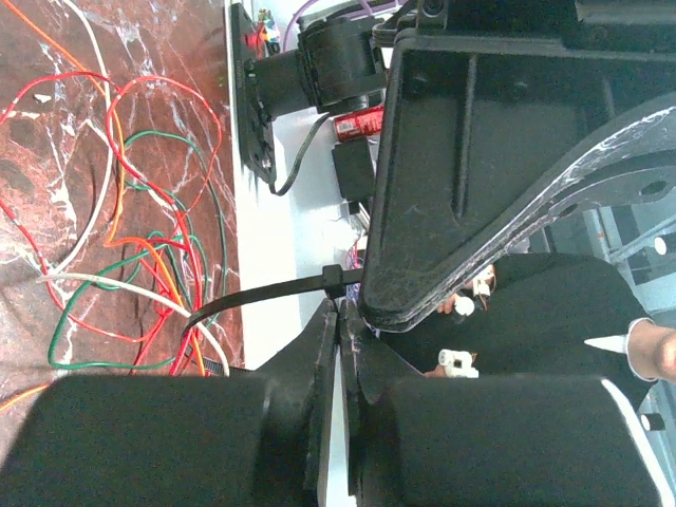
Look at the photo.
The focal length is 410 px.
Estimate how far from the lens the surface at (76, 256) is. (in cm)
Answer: Approx. 20.2 cm
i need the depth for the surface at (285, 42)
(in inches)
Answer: Approx. 23.1 in
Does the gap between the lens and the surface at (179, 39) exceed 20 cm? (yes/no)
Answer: Yes
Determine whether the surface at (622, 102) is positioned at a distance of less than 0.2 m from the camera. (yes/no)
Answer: Yes
